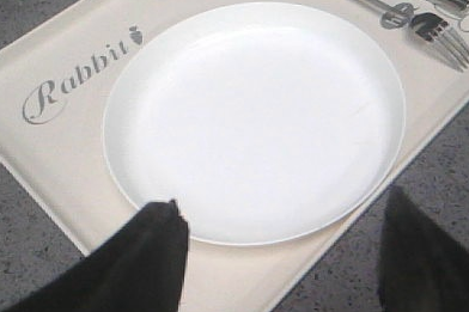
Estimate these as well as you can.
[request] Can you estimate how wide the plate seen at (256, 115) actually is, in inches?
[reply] 7.1 inches
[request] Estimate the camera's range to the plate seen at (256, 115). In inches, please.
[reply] 14.7 inches
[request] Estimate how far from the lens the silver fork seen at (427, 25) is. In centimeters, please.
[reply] 39.7 centimeters
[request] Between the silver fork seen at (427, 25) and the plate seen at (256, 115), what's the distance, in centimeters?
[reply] 13.1 centimeters
